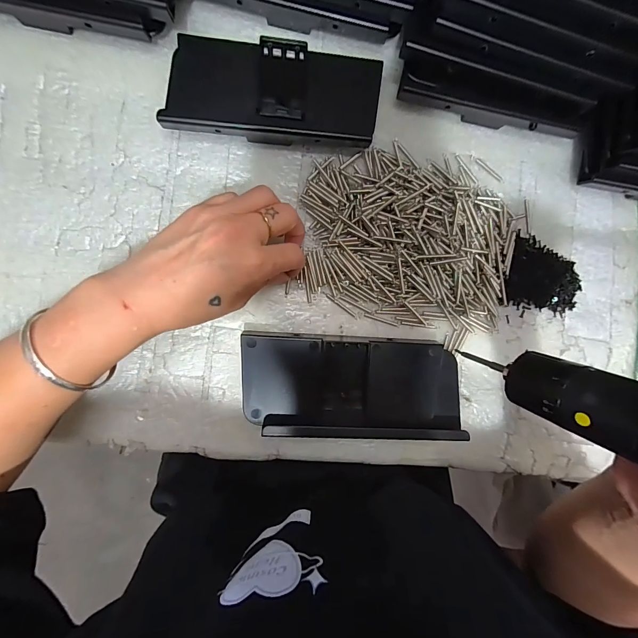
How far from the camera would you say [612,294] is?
1.060ft

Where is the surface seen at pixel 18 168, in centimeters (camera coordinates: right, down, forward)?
(-23.9, -12.0, 26.6)

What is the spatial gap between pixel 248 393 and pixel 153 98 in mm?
258

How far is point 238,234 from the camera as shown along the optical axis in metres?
0.21

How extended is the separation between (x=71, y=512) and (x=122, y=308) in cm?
107.9

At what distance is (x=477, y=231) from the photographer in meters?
0.29

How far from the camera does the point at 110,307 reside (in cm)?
19.3

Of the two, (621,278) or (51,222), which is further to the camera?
(621,278)

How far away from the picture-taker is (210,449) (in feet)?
0.91

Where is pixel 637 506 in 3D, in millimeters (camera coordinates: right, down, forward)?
(152, 90, 160)

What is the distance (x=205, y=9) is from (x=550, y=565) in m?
0.53

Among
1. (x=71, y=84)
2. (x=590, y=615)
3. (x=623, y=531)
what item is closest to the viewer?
(x=623, y=531)

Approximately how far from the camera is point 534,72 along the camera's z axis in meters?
0.27

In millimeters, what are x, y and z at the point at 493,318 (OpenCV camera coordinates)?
(159, 0, 306)

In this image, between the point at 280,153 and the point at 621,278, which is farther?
the point at 621,278

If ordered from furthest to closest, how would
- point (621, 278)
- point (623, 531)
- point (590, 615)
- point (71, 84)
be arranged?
1. point (621, 278)
2. point (71, 84)
3. point (590, 615)
4. point (623, 531)

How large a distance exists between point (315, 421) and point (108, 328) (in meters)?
0.16

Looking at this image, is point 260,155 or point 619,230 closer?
point 260,155

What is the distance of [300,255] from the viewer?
0.24 metres

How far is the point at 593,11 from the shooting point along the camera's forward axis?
233 mm

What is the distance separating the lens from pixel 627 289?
0.32 meters

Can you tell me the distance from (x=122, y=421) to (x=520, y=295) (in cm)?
36.1

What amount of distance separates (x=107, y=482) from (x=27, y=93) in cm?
108.0
